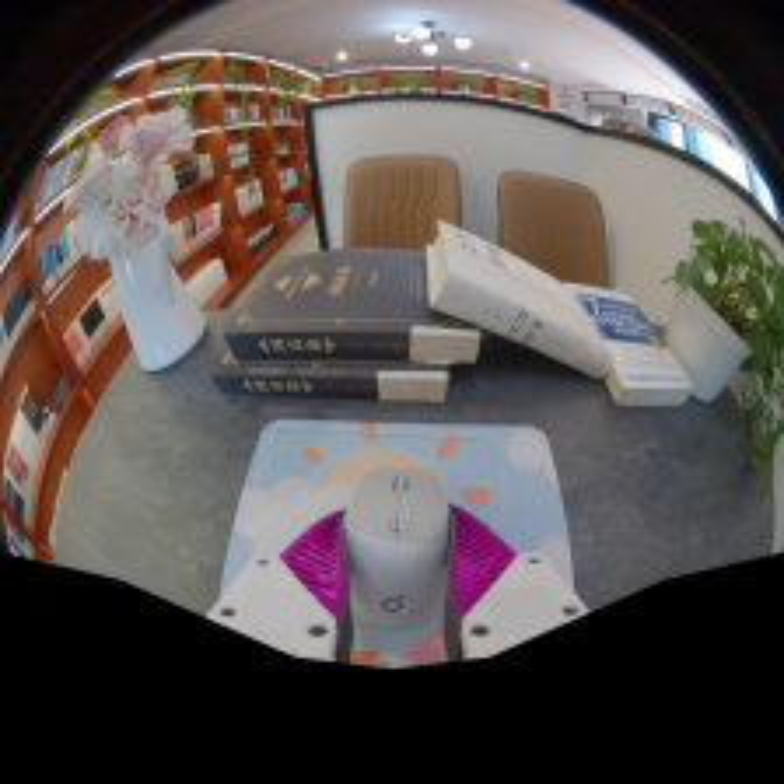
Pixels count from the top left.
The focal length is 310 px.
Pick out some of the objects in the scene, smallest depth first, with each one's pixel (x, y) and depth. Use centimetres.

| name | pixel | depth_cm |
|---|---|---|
| white book | [470, 278] | 22.8 |
| light blue mouse pad | [299, 470] | 23.5 |
| white book | [645, 372] | 25.3 |
| thick dark gray book | [313, 379] | 27.2 |
| thick dark gray book | [365, 306] | 27.4 |
| white vase | [162, 320] | 30.4 |
| brown chair | [551, 222] | 71.8 |
| brown chair | [400, 201] | 94.5 |

